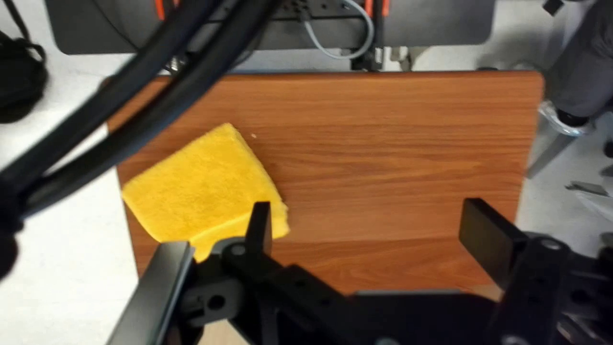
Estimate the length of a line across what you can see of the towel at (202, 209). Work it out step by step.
Physical span ≈ 17.5 cm
Endpoints: (155, 239), (265, 171)
Apparent span = √((265 - 155)² + (239 - 171)²) = 129 px
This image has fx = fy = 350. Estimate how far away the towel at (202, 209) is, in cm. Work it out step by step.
Distance from the camera = focal length × physical span / apparent span = 350 × 17.5 / 129 = 47.5 cm
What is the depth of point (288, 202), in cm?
51.2
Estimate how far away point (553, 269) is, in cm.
9.9
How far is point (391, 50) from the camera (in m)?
0.501
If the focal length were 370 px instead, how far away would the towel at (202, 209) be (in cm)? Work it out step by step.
Distance from the camera = focal length × physical span / apparent span = 370 × 17.5 / 129 = 50.2 cm
